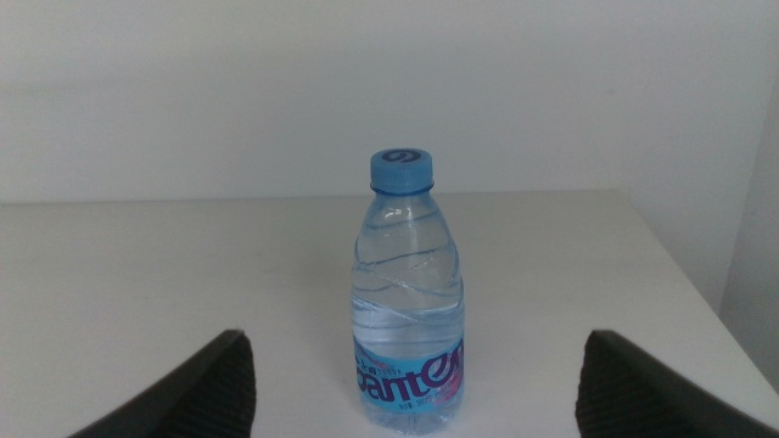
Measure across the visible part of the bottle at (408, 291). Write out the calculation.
Actual span ≈ 6.0 cm
Edge pixels: (352, 291), (463, 291)
Span in pixels = 463 - 352 = 111 px
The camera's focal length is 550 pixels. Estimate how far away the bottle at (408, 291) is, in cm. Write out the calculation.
Distance = focal length * actual span / span in pixels = 550 * 6.0 / 111 = 29.7 cm
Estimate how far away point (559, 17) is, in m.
0.55
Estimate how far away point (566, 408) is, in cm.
33.1
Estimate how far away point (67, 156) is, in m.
0.65
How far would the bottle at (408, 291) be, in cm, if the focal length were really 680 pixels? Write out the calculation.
Distance = focal length * actual span / span in pixels = 680 * 6.0 / 111 = 36.8 cm
